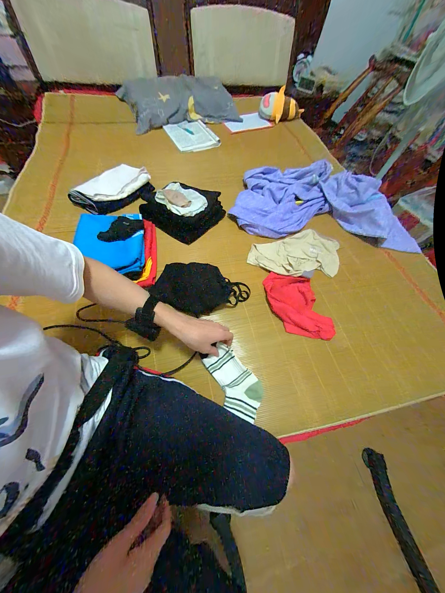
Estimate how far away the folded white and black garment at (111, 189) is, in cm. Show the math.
Edges: (76, 206), (146, 168)
Physical size ≈ 30.9 cm
Size in pixels = √((146 - 76)² + (206 - 168)²) = 80 px
Focal length ≈ 190 px
Depth = focal length · physical size / size in pixels = 190 · 30.9 / 80 = 73.4 cm
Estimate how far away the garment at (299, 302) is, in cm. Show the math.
Edges: (270, 272), (331, 339)
Physical size ≈ 26.3 cm
Size in pixels = √((331 - 270)² + (339 - 272)²) = 91 px
Depth = focal length · physical size / size in pixels = 190 · 26.3 / 91 = 54.9 cm
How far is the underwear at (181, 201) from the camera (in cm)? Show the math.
Edges: (157, 190), (202, 211)
Physical size ≈ 17.7 cm
Size in pixels = √((202 - 157)² + (211 - 190)²) = 50 px
Depth = focal length · physical size / size in pixels = 190 · 17.7 / 50 = 67.3 cm
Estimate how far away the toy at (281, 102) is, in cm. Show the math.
Edges: (260, 116), (295, 100)
Physical size ≈ 23.7 cm
Size in pixels = √((295 - 260)² + (116 - 100)²) = 38 px
Depth = focal length · physical size / size in pixels = 190 · 23.7 / 38 = 118.5 cm
